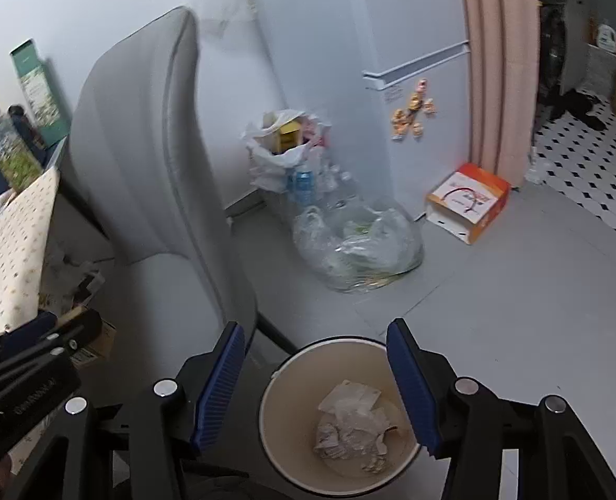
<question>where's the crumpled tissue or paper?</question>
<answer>inside the round bin</answer>
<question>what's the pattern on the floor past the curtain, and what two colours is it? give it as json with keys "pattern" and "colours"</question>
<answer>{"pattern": "checkered", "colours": ["black", "white"]}</answer>
<question>What's the as-the-crow-flies distance from the pink curtain at (492,15) to the spot at (279,270)?</question>
<answer>Approximately 111.6 cm</answer>
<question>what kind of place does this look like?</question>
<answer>a room in a home</answer>
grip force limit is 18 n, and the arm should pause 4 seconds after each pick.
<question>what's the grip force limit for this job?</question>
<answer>the grip force limit is 18 n.</answer>
<question>How far off is the pink curtain at (492,15) from whoever took this picture?</question>
<answer>Approximately 63.8 cm</answer>
<question>I'm trying to figure out if the spot at (432,475) or the spot at (466,280) is closer to the camera. Which?</question>
<answer>The spot at (432,475)</answer>
